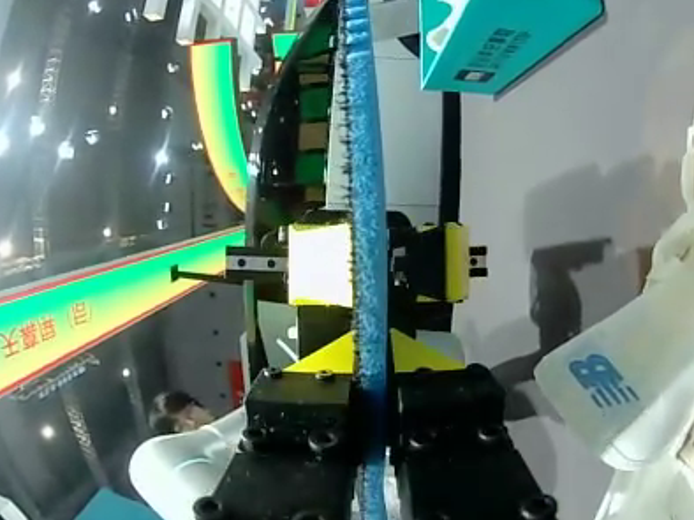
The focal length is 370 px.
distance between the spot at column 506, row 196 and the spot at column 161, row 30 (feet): 23.2
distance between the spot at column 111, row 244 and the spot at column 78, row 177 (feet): 4.1
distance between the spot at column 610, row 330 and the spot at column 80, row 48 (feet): 20.2
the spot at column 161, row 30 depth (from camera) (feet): 17.0
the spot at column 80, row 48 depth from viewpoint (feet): 12.2
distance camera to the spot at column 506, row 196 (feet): 1.9
